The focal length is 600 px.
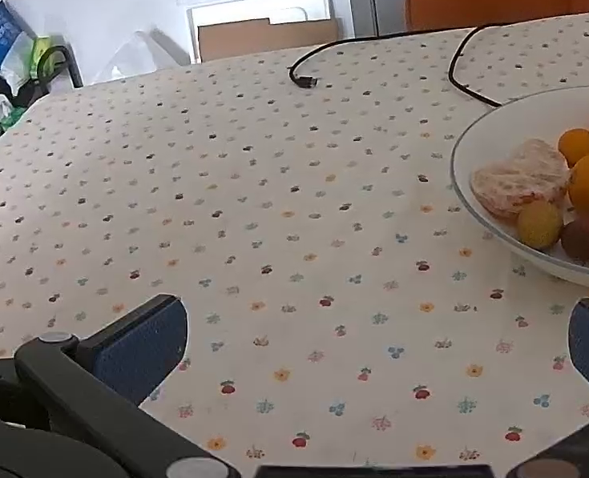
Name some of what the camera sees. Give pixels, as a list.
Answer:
- black cable (305, 82)

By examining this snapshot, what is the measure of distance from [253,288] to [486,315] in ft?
0.407

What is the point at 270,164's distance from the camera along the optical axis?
0.434 meters

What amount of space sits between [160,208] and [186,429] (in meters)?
0.199

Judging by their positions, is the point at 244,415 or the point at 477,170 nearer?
the point at 244,415

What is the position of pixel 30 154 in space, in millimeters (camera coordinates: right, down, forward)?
(-260, -74, 544)

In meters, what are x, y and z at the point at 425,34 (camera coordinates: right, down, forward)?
(0.138, -0.218, 0.605)

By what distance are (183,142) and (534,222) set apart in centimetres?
30.7

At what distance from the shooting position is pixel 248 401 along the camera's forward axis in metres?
0.263

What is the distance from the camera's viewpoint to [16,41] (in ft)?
5.797

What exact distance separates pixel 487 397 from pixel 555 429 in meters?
0.033

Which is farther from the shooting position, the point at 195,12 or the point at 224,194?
the point at 195,12

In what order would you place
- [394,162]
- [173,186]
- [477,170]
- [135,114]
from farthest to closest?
1. [135,114]
2. [173,186]
3. [394,162]
4. [477,170]

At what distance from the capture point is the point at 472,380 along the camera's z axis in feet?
0.815

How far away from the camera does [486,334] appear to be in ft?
0.877

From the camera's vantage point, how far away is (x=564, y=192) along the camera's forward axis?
0.309 meters

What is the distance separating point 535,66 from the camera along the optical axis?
0.489 metres

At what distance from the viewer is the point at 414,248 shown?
327 millimetres
